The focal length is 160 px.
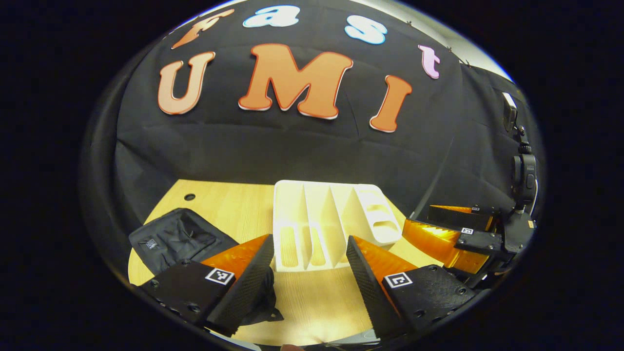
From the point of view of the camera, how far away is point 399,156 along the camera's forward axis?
68.3cm

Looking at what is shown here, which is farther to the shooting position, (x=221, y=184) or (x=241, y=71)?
(x=221, y=184)

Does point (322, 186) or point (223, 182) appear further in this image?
point (223, 182)

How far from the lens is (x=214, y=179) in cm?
63.5

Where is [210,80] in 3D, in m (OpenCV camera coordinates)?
(-0.365, -0.406, 0.362)

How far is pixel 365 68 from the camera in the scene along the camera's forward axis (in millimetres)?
397

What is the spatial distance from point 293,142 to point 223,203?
0.378m

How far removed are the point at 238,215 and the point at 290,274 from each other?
0.285 meters

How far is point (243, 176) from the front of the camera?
64.8 cm

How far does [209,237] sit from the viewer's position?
12.54 inches

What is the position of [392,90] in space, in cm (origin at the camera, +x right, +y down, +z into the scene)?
(31.7, -39.3, 45.6)

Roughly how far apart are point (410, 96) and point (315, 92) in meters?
0.422

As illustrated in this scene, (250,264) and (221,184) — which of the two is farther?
(221,184)

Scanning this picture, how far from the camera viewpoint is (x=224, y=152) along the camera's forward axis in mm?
565

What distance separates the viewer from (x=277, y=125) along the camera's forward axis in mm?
524

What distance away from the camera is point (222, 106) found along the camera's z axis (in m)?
0.448

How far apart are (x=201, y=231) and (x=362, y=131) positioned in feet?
2.219

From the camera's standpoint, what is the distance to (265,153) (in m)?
0.596

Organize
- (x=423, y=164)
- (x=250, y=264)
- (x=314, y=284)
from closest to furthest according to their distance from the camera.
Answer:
1. (x=250, y=264)
2. (x=314, y=284)
3. (x=423, y=164)

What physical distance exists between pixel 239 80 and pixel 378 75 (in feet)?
1.649

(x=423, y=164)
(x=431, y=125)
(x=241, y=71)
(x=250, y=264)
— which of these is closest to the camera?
(x=250, y=264)

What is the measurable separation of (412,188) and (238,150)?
0.934 meters

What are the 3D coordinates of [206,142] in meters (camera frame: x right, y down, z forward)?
(-0.431, -0.172, 0.521)
